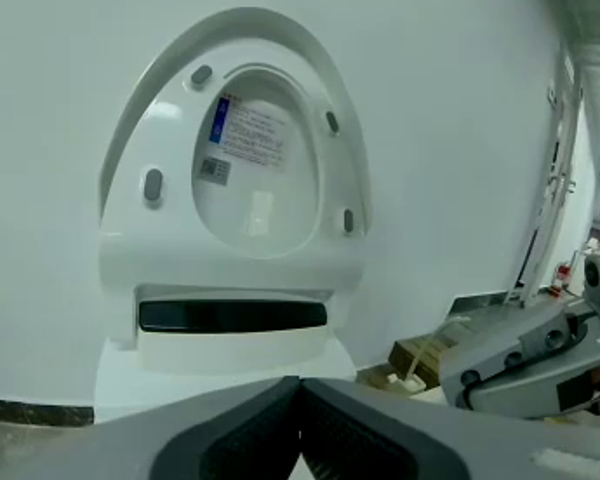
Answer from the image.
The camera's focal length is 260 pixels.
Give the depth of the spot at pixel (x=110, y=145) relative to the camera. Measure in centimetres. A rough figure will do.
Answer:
Around 26 cm.
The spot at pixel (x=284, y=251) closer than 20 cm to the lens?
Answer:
nope
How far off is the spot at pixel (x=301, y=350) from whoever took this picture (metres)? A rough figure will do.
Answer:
0.41 m, roughly.
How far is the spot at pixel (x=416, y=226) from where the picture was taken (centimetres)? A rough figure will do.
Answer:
86 cm from the camera.
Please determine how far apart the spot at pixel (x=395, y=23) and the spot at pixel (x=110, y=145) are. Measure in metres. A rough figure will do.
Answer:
Estimated: 0.75 m.
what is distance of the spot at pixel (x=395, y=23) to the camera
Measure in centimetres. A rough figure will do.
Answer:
I'd say 58 cm.
